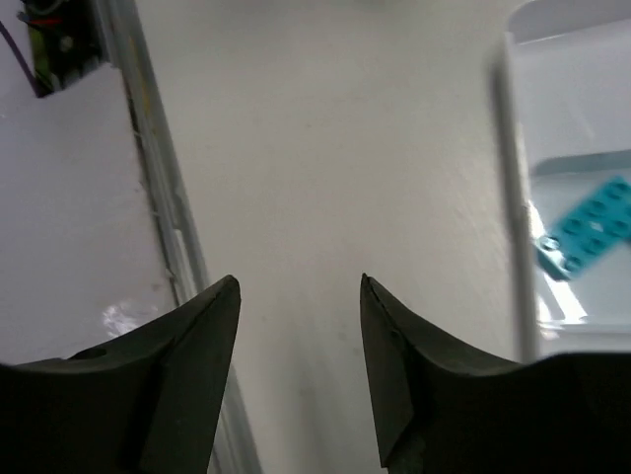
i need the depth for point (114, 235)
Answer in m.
0.387

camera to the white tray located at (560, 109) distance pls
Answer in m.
0.265

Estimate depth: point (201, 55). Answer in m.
0.386

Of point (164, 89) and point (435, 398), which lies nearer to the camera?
point (435, 398)

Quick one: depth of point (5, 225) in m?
0.450

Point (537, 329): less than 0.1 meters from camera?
no

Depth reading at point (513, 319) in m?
0.259

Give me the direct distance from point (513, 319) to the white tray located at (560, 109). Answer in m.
0.149

